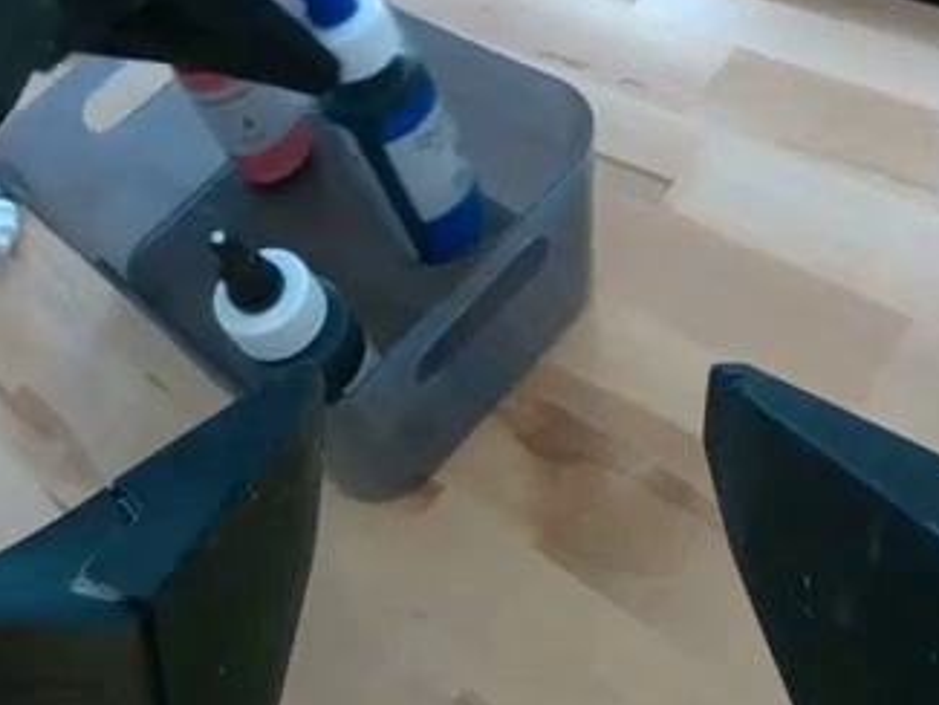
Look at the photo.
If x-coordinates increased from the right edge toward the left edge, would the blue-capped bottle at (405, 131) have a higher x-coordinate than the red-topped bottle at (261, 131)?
no

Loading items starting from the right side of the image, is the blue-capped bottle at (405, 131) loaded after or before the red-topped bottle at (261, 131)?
before

